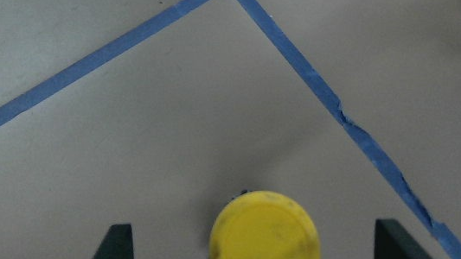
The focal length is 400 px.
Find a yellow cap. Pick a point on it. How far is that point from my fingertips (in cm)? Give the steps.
Where the fingertips would meet: pixel (251, 231), depth ~ 16.0 cm
Yellow cap: pixel (265, 242), depth ~ 15.0 cm
Ahead = object depth - fingertip depth = 15.0 - 16.0 = -1.0 cm
Right of the fingertips ~ 0.4 cm
Down from the fingertips ~ 0.0 cm
Total distance = sqrt(ahead**2 + right**2 + down**2) = sqrt((-1.0)**2 + 0.4**2 + 0.0**2) = 1.1 cm
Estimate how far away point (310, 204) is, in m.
0.216
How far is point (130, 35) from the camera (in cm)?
24.6
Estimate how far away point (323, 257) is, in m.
0.208
